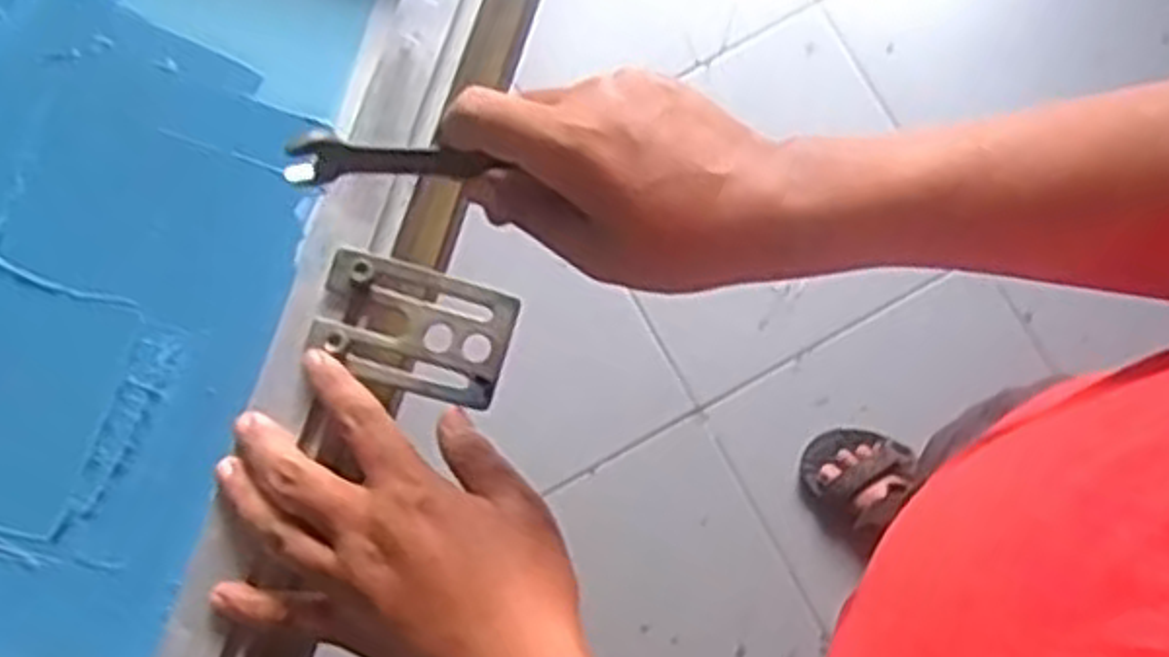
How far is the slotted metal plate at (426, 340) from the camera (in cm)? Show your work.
Endpoints: (320, 306), (505, 362)
Physical size: about 8.1 cm
Size in the image = sqrt((505 - 320)^2 + (362 - 306)^2) = 193 px
Focal length: about 1170 px
Distance from the camera = focal length * physical size / size in the image = 1170 * 8.1 / 193 = 49.1 cm
